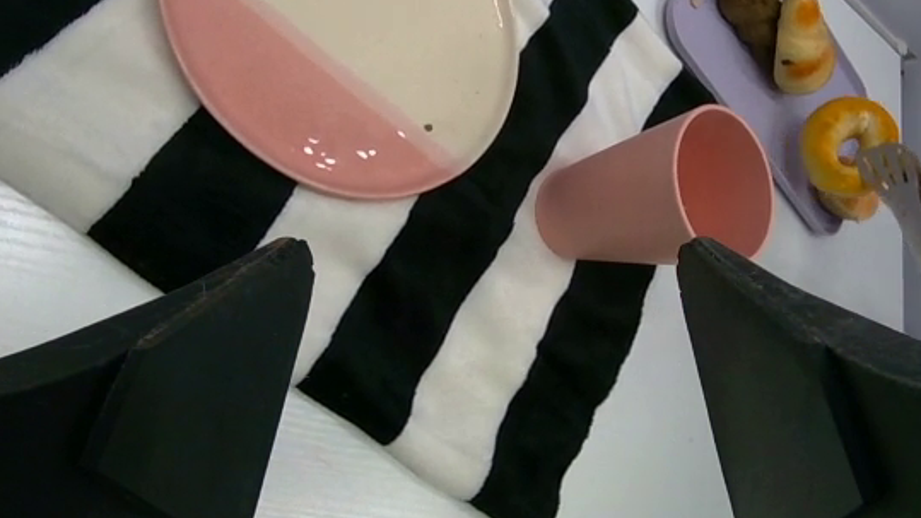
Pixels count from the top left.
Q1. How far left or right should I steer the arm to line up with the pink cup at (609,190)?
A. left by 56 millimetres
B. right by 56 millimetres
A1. B.

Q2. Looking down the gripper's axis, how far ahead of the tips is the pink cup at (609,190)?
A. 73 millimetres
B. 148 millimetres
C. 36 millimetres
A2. B.

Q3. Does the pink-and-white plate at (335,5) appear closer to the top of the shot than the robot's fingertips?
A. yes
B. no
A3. A.

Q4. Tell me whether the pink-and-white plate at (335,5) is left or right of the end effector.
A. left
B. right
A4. A.

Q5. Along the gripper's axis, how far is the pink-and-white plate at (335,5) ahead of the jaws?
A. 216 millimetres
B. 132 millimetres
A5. A.

